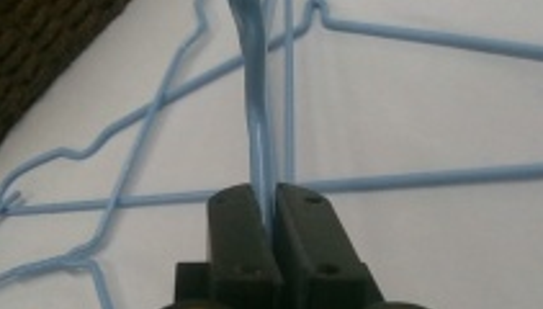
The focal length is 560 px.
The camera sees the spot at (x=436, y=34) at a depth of 279 mm.
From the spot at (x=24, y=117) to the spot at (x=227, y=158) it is 167 mm.
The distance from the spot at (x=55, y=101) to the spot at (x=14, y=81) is 28 mm.
